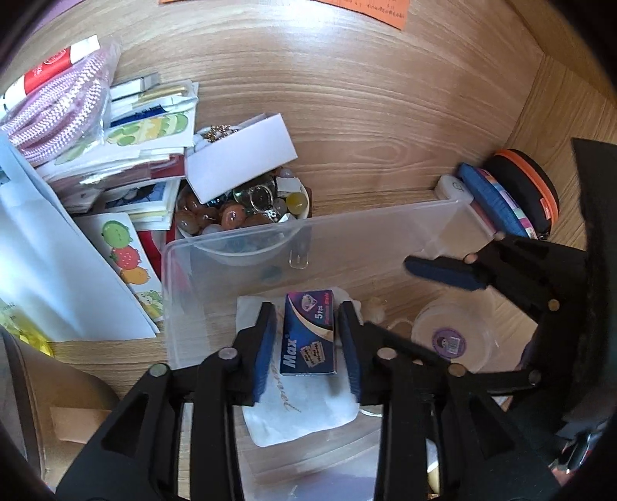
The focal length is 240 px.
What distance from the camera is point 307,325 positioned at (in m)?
0.117

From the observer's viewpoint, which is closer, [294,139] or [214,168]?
[214,168]

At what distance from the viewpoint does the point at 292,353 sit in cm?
10.9

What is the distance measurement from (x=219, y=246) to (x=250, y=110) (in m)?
0.124

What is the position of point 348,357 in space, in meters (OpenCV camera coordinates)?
(0.017, 0.045, 0.092)

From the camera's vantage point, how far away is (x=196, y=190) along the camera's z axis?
0.138 metres

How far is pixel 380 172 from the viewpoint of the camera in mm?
283

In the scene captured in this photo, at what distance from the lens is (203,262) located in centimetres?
14.3

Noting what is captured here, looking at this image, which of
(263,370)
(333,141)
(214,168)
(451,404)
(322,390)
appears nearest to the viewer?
(451,404)

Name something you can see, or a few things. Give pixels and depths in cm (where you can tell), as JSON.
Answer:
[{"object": "clear plastic box", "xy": [239, 247]}, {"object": "small blue razor-blade box", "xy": [311, 335], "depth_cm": 11.3}, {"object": "white cardboard box", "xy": [239, 158], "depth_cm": 13.5}, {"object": "white cloth pouch", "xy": [305, 409], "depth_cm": 10.5}]

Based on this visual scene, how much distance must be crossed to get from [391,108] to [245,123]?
0.155 m

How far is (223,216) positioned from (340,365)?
0.116m

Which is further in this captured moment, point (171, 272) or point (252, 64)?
point (252, 64)

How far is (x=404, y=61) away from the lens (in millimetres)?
167

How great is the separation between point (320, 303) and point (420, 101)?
249 mm

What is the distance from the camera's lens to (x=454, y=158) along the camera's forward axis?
0.998 ft

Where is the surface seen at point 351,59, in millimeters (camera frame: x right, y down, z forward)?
(39, -171, 159)

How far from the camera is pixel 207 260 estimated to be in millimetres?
144
